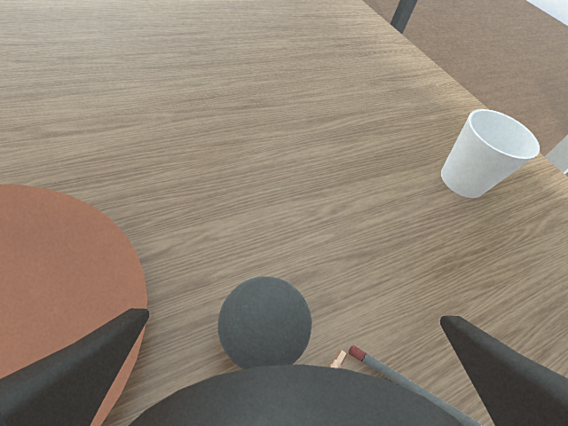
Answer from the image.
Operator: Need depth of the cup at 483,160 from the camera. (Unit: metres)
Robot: 0.402 m.
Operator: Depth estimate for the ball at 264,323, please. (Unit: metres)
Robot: 0.233 m.
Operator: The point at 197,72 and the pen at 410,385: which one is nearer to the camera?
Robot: The pen at 410,385.
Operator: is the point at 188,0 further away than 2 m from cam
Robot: No.
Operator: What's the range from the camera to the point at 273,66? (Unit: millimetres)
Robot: 551 mm.
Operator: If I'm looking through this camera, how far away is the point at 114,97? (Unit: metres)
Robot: 0.436 m.
